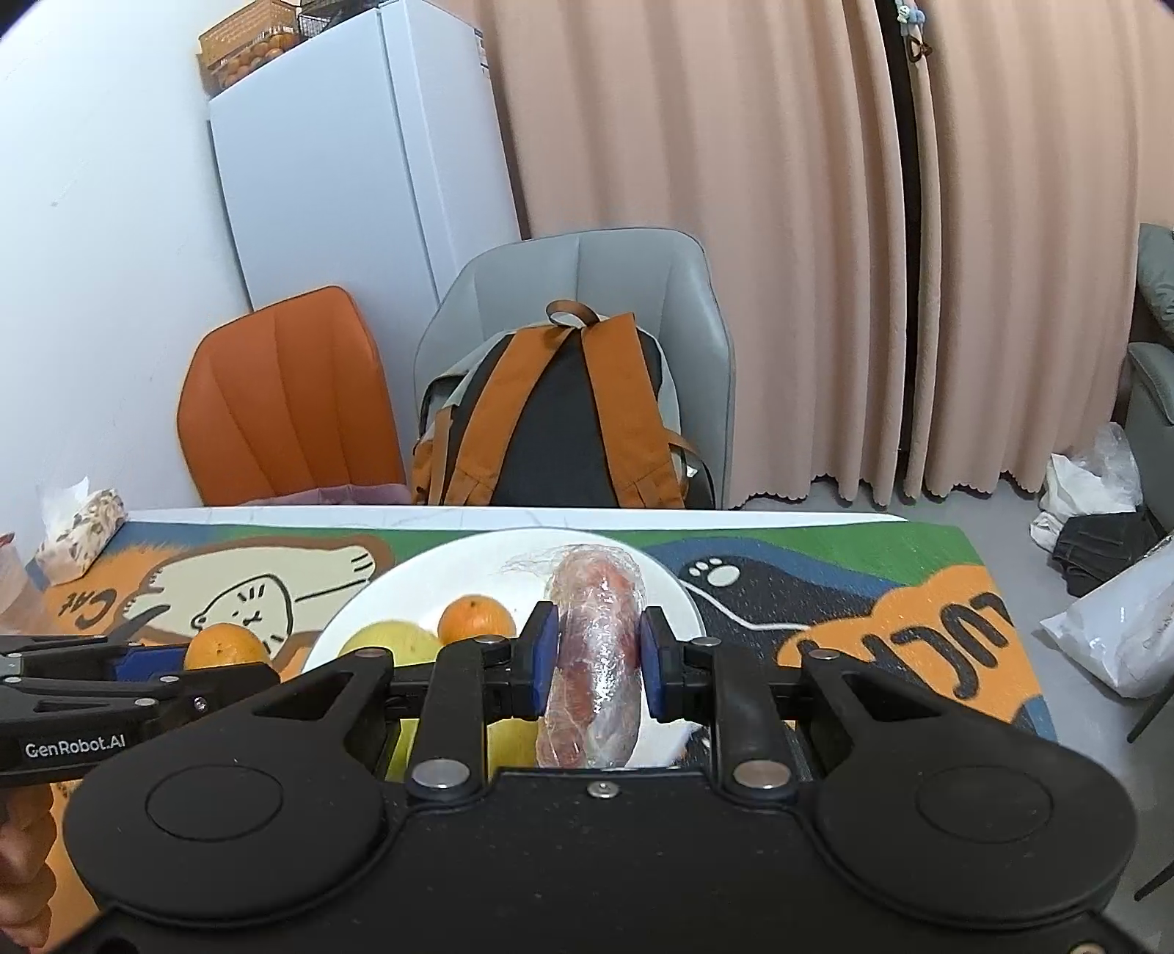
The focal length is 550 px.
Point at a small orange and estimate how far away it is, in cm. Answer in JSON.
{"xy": [475, 614], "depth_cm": 27.0}
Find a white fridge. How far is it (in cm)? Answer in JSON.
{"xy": [360, 157], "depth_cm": 82.3}
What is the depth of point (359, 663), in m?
0.09
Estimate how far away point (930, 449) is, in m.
1.41
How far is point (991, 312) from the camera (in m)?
1.13
